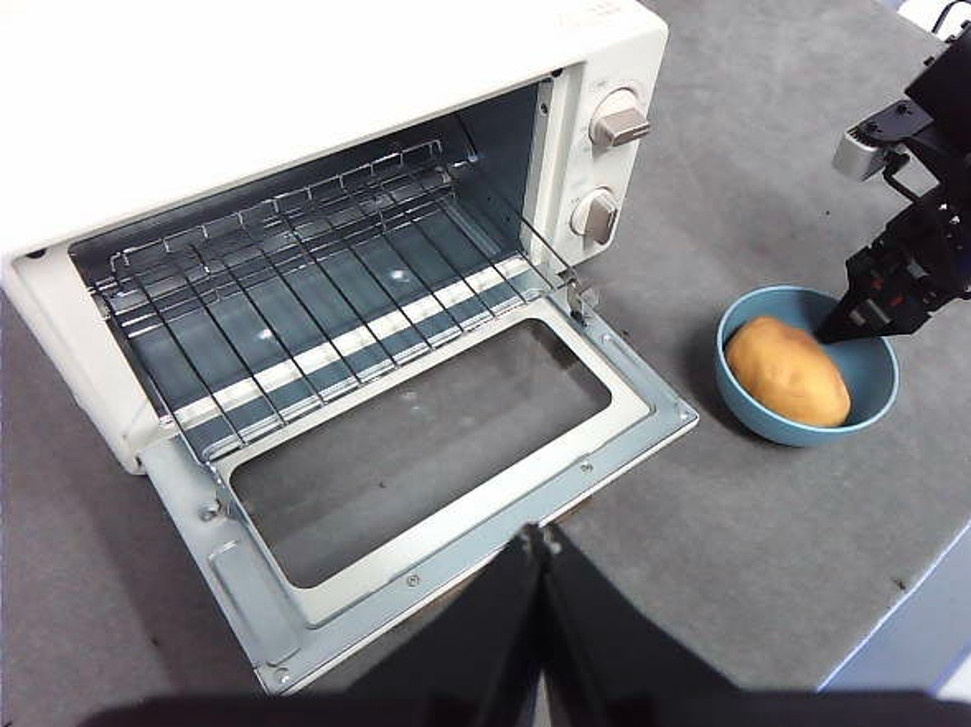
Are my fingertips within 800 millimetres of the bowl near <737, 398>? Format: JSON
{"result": true}
